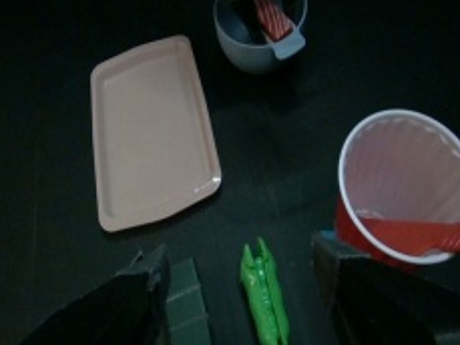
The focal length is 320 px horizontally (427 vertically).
> Now find how far the red cup at (410, 185) is from the sushi at (270, 9). [inches] Digits only.
8.8
> Now find how far the pink tray at (153, 129) is from the dark green block at (189, 329). [inches] Digits only.
8.8
> The pink tray — how wide is it in reality in inches? Digits only.
6.0
> Please estimate the real-world length of the pink tray, taking its longest visible dimension. [inches] Digits only.
9.0
> In terms of distance to the camera, which is greater: the green pea pod or the pink tray?
pink tray
> Where along the depth axis is the sushi, counting from the camera in inches? Digits only.
14.9
